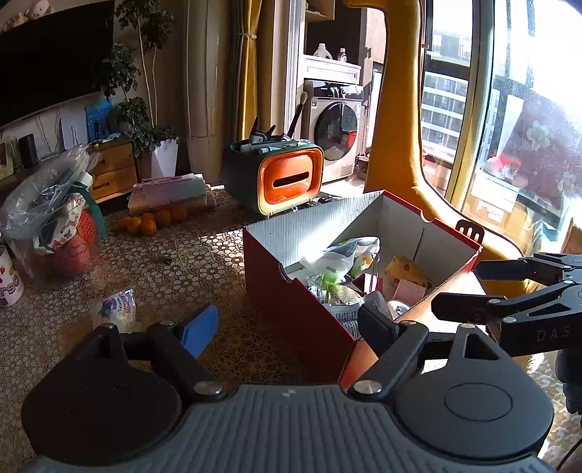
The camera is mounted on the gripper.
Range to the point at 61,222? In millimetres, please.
Approximately 351mm.

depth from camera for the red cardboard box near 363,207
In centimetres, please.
Approximately 46.2cm.

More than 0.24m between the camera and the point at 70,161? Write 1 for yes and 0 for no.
1

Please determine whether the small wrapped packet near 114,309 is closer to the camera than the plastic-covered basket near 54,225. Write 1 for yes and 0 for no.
1

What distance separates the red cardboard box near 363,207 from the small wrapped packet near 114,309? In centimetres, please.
Approximately 42.0cm.

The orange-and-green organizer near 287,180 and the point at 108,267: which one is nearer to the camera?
The point at 108,267.

